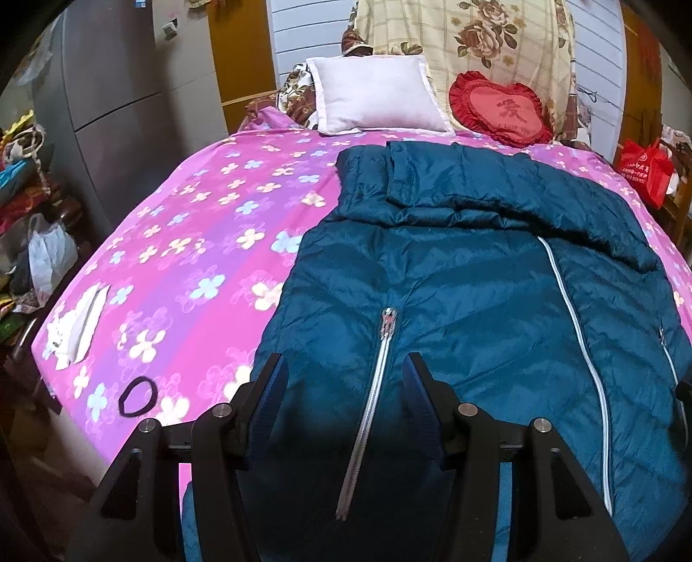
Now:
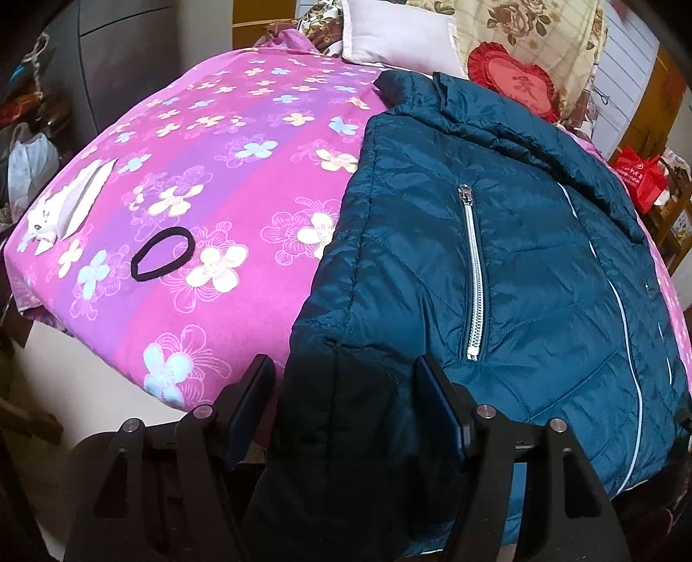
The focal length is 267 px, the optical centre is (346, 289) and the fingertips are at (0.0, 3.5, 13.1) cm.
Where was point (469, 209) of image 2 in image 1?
[386, 344]
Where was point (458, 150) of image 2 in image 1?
[397, 251]
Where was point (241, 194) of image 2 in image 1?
[189, 345]
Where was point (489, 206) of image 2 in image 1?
[416, 331]
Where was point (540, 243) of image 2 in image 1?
[473, 371]
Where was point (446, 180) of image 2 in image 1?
[364, 312]
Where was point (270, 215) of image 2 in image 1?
[206, 370]
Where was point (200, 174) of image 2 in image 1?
[163, 318]
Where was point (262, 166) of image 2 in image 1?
[208, 310]
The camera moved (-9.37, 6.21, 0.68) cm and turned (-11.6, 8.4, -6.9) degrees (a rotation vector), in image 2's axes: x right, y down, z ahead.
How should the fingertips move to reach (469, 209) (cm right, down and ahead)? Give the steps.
Same point in image 1: (386, 344)
Lens distortion: too large to triangulate
Depth by eye ~ 17.5 cm
Right of the camera ~ 9.1 cm
Down from the camera ~ -5.9 cm
From the fingertips = (right, down, depth) - fingertips = (9.1, -5.9, 17.5) - (0.0, 3.5, 13.1) = (9.1, -9.4, 4.4) cm
Would closing now pinch that exact spot? no
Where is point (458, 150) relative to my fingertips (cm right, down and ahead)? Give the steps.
Same point in image 1: (397, 251)
Lens distortion: too large to triangulate
Depth by eye ~ 22.4 cm
Right of the camera ~ 11.2 cm
Down from the camera ~ -14.0 cm
From the fingertips = (right, down, depth) - fingertips = (11.2, -14.0, 22.4) - (0.0, 3.5, 13.1) = (11.2, -17.5, 9.3) cm
Would closing now pinch that exact spot? no
